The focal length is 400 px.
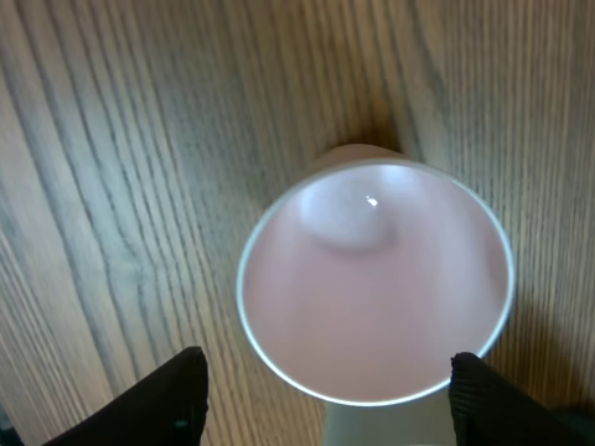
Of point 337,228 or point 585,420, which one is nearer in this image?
point 337,228

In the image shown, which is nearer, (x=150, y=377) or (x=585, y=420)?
(x=150, y=377)

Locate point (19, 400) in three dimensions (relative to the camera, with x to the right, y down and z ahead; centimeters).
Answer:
(-15.8, 10.2, 24.2)

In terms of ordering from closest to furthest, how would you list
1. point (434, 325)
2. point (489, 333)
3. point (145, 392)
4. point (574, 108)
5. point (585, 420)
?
point (145, 392) → point (489, 333) → point (434, 325) → point (574, 108) → point (585, 420)

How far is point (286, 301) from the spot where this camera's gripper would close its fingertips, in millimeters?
53

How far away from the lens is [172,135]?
18.2 centimetres

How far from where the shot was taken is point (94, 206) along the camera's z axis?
0.645 feet

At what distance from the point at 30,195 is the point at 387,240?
16.8cm

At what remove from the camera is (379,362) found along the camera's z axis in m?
0.13

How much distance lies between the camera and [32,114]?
0.18 m

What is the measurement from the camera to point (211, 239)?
7.81 inches

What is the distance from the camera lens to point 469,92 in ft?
0.54

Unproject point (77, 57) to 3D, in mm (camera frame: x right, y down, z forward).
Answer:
(-90, -68, 174)

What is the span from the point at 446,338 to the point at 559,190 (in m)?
0.10

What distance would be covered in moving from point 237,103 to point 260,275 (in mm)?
84

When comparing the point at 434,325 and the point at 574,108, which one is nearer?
the point at 434,325

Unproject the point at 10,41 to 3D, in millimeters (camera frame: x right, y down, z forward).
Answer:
(-116, -74, 173)

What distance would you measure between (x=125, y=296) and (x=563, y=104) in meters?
0.23

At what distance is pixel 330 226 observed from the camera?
0.19 m

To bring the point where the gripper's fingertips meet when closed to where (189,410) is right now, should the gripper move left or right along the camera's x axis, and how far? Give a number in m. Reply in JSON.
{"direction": "left", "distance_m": 0.030}

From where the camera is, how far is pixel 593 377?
0.695 ft

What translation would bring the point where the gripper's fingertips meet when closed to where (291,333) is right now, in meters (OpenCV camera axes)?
(-0.009, 0.003, 0.041)

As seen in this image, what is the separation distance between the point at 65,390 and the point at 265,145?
18.4 centimetres

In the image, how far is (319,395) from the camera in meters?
0.12

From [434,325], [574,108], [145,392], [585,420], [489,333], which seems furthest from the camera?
[585,420]

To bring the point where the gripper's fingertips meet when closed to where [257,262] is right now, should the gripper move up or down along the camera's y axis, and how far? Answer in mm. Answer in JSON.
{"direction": "up", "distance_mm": 23}

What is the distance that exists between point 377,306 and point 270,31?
0.12 metres
